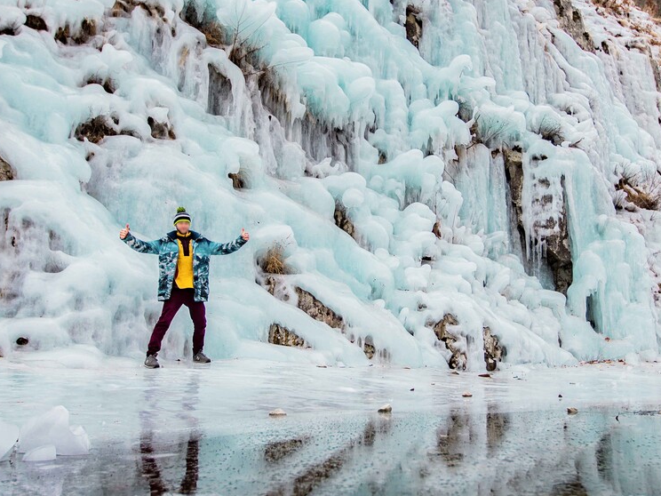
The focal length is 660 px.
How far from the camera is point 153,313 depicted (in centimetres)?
473

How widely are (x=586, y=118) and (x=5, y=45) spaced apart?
282 inches

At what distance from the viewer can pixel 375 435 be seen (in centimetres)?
238

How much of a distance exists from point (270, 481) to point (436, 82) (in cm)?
672

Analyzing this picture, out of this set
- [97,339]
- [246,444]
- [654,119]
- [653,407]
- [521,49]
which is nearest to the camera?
[246,444]

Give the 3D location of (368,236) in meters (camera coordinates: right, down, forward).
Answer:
(0.36, -0.12, 6.18)

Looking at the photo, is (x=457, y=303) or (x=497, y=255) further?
(x=497, y=255)

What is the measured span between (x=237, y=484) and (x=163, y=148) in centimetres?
413

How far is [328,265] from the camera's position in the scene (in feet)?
18.9

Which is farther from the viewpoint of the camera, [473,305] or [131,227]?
[473,305]

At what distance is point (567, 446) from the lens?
2184 millimetres

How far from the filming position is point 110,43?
5.88 m

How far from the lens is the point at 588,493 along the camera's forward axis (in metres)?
1.54

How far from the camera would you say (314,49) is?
22.7 ft

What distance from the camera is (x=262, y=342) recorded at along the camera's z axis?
195 inches

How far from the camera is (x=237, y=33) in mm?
6398

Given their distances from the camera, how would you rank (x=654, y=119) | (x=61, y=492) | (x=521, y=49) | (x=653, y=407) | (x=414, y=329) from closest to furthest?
1. (x=61, y=492)
2. (x=653, y=407)
3. (x=414, y=329)
4. (x=521, y=49)
5. (x=654, y=119)

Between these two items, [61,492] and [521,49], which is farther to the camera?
[521,49]

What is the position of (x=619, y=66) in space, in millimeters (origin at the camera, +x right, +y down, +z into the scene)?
(5237, -3290, 11402)

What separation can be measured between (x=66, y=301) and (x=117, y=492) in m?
2.97

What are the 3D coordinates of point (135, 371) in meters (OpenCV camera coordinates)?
(-1.13, 0.71, 4.00)

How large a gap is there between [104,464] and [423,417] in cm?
143

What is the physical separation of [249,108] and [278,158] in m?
0.55
